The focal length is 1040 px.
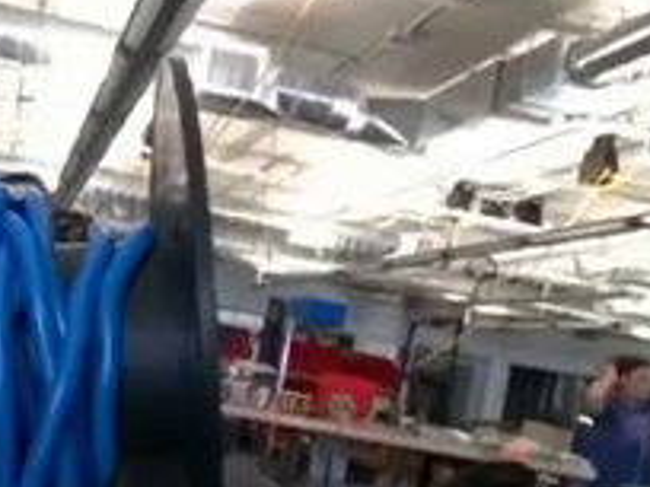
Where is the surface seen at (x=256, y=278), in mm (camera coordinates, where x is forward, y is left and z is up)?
(5533, 386, -188)

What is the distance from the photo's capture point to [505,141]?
567.4cm

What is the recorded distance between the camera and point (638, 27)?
14.650ft

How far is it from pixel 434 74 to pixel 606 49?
1.147 m

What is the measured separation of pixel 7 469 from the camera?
10.6 cm

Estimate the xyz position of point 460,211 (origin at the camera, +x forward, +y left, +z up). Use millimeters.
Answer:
(5663, -667, 156)

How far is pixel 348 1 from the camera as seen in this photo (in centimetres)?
496.2

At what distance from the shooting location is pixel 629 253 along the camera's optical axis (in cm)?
553.9

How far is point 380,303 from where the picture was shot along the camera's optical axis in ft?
18.308

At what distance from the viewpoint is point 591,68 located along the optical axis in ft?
15.613

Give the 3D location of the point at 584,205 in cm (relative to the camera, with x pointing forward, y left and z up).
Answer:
(565.9, -127.6, 18.0)

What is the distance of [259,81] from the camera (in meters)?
5.553

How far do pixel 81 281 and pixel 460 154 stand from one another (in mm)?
5653

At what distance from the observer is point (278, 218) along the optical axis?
18.550 ft

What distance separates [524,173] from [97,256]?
5.702m
